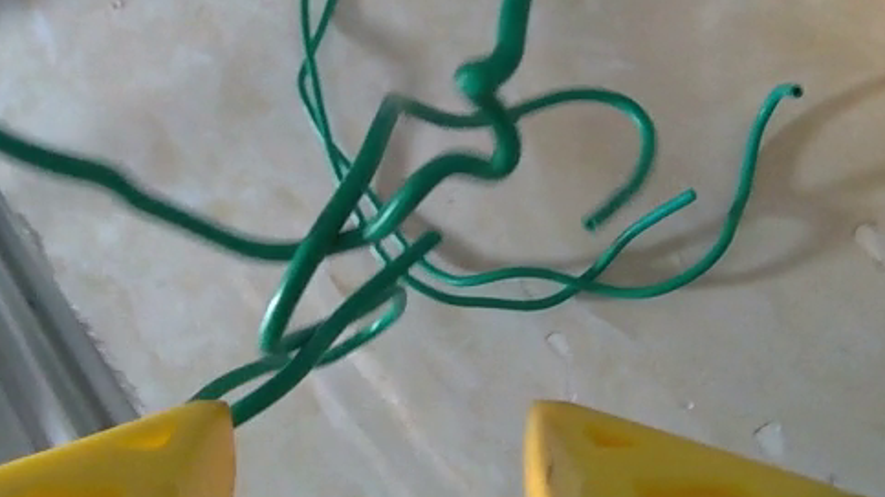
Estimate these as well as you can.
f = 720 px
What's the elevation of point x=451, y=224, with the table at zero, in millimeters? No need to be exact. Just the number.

0

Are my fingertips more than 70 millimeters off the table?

Yes

